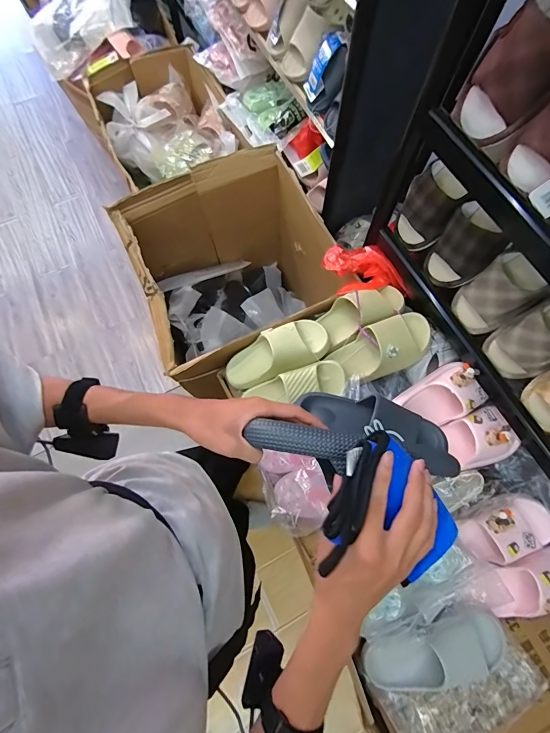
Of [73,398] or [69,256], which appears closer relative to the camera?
[73,398]

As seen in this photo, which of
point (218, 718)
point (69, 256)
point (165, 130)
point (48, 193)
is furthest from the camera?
point (48, 193)

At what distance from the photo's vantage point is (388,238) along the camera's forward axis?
0.77m

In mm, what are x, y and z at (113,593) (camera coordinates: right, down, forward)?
(-133, 187, 305)

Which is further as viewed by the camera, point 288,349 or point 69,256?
point 69,256

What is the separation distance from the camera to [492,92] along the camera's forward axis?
444mm

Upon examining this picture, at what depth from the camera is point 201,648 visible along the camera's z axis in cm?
39.2

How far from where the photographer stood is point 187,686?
13.30 inches

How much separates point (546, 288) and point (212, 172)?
837 millimetres

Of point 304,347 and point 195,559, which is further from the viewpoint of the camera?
point 304,347

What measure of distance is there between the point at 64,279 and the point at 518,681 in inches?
85.37

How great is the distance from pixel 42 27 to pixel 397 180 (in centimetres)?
177.5

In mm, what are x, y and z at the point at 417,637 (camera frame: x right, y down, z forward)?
(242, 457, 620)

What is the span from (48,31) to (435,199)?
1.83m

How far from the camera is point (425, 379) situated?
70.9 cm

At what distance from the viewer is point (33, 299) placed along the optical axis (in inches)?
71.31

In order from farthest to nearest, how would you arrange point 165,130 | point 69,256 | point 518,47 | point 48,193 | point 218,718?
point 48,193
point 69,256
point 165,130
point 218,718
point 518,47

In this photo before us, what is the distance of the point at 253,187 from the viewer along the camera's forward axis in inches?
40.80

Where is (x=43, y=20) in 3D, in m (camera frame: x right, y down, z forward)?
(-0.986, -1.475, 1.487)

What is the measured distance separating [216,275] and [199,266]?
139 mm

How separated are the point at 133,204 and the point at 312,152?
0.54 metres

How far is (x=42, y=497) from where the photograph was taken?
319mm

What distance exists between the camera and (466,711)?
0.66m
